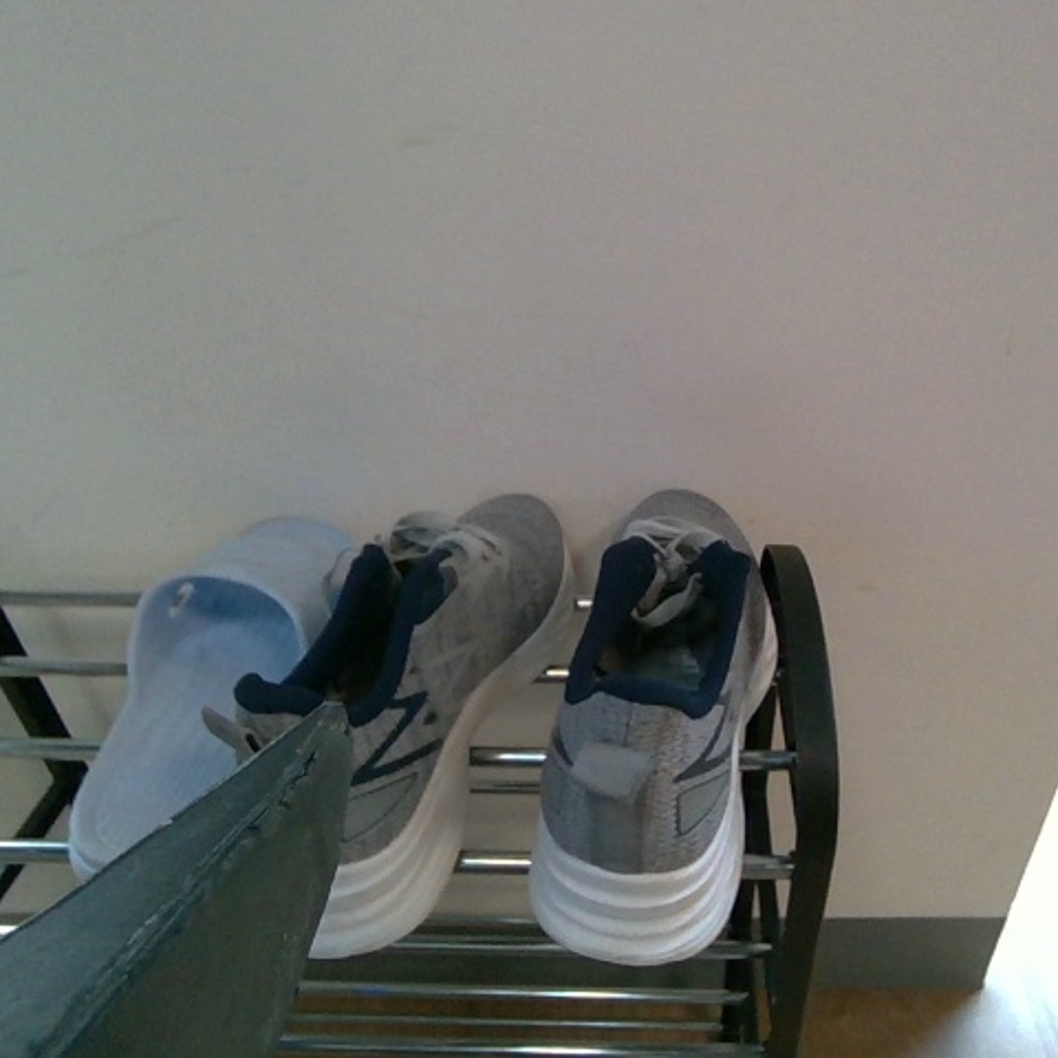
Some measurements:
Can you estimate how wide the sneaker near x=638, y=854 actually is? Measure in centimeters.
approx. 7.1 centimeters
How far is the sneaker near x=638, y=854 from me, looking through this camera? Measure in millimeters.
approx. 321 millimeters
